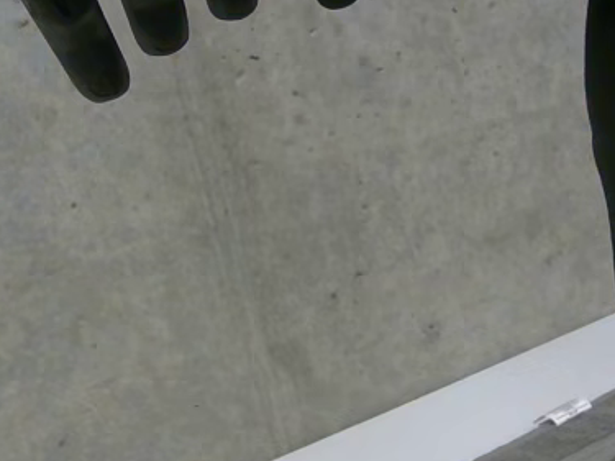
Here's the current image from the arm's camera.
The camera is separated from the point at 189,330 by 67.1 centimetres.
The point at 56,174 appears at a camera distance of 62.8 centimetres.
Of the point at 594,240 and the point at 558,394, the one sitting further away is the point at 594,240.
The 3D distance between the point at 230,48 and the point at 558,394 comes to 51.0 centimetres.
